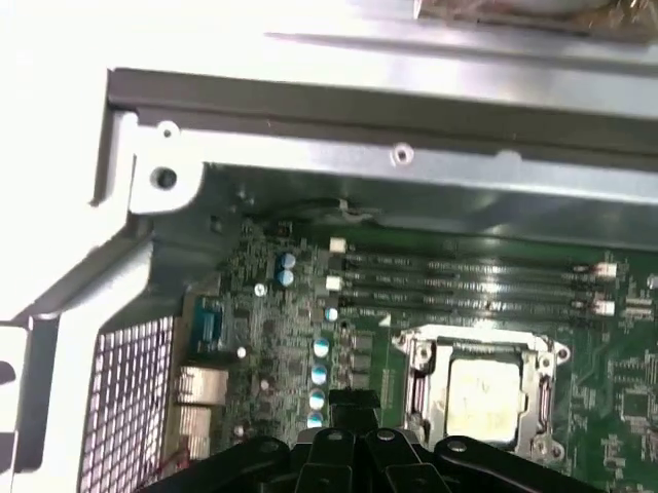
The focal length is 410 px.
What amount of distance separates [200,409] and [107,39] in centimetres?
23.0

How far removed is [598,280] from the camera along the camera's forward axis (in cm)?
22.4

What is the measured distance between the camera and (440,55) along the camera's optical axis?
10.29 inches

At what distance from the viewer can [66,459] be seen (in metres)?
0.10

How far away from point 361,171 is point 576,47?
265 mm

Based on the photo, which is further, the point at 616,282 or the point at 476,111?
the point at 616,282

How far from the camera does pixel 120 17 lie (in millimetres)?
253

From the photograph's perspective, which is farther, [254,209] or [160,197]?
[254,209]

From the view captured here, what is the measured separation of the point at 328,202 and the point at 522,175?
4.14 inches

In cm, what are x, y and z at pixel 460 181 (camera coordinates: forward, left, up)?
(8.8, -2.8, 1.5)

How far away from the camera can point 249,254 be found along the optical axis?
0.24m

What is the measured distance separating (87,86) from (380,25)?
0.23 metres

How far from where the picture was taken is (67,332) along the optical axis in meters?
0.10

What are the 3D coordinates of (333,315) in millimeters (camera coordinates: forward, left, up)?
(227, -3, -36)

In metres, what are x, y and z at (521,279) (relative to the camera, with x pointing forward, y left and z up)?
(0.236, -0.112, -0.017)

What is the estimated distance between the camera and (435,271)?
23.6 centimetres

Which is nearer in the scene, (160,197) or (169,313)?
(160,197)

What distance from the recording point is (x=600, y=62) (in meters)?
0.27

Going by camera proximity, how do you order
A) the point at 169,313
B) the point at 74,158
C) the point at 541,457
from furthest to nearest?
the point at 541,457 → the point at 169,313 → the point at 74,158

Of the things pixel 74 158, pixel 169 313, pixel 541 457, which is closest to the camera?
pixel 74 158

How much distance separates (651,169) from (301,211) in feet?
0.47

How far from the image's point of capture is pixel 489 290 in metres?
0.24

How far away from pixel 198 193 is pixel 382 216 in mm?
148
